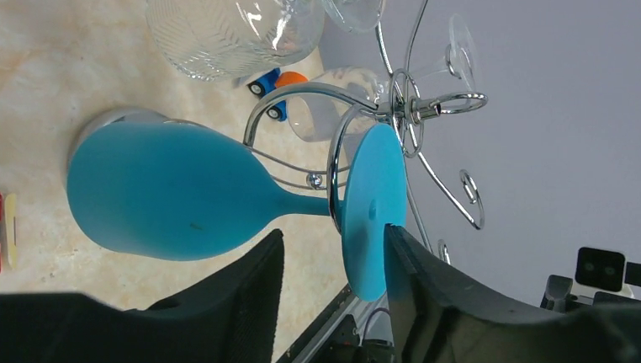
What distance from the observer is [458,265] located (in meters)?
0.801

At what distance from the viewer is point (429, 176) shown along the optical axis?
0.776 m

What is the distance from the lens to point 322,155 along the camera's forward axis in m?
0.725

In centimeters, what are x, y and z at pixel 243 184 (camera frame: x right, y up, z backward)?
(-3.7, -0.1, -17.9)

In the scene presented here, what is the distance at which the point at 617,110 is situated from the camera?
56.9 centimetres

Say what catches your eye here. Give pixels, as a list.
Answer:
- wine glass rack (408, 110)

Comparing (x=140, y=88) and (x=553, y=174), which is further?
(x=553, y=174)

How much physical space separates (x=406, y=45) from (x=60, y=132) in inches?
23.76

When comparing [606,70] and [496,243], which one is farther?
[496,243]

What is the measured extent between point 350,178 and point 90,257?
347 mm

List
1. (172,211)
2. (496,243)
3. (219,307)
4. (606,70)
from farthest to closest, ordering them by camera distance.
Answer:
(496,243)
(606,70)
(172,211)
(219,307)

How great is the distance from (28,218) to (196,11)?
0.901 feet

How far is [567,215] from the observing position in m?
0.652

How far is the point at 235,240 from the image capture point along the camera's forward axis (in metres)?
0.183

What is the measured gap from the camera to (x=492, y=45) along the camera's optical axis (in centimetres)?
64.3

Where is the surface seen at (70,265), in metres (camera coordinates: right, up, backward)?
(-0.238, -0.080, -0.353)

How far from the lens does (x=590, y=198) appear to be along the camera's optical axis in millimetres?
624

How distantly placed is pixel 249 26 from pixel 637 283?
42.9cm
